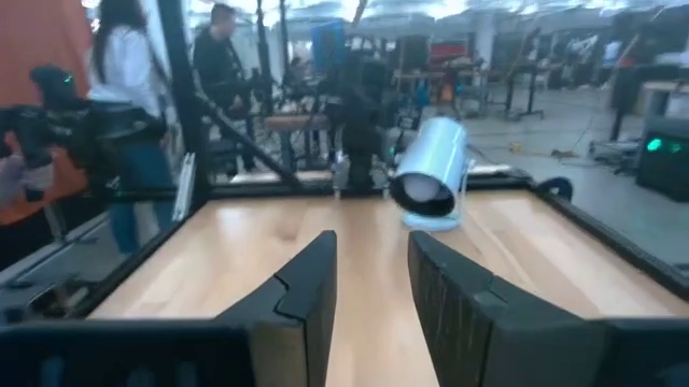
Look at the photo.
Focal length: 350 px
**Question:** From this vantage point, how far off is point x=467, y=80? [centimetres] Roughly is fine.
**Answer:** The camera is 423 cm from point x=467, y=80.

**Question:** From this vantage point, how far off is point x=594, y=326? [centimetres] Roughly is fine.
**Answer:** The camera is 4 cm from point x=594, y=326.

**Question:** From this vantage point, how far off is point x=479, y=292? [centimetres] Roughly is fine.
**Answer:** The camera is 7 cm from point x=479, y=292.

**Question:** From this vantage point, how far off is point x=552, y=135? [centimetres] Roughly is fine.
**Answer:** The camera is 398 cm from point x=552, y=135.

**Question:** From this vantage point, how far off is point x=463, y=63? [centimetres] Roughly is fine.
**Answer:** The camera is 417 cm from point x=463, y=63.

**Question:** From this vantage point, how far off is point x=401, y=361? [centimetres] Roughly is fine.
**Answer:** The camera is 34 cm from point x=401, y=361.

